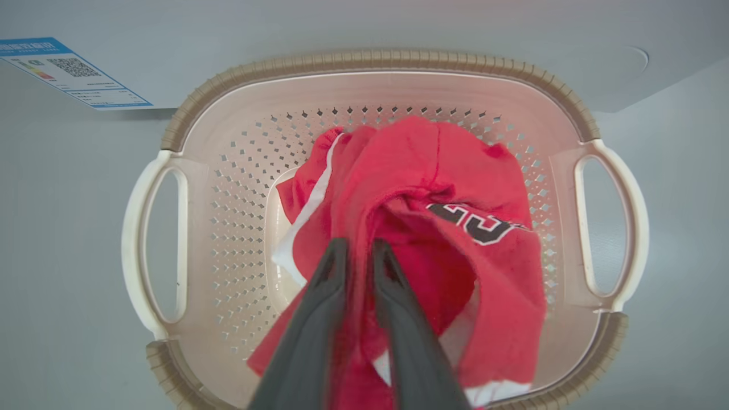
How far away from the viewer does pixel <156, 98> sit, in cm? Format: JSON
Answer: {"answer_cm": 22.1}
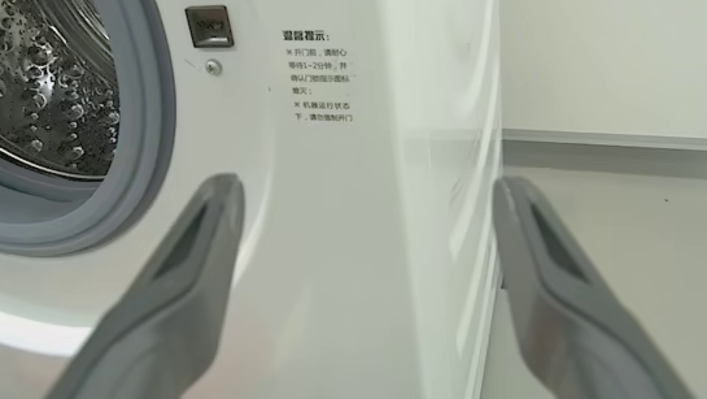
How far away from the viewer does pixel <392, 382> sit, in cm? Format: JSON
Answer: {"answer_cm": 39.2}
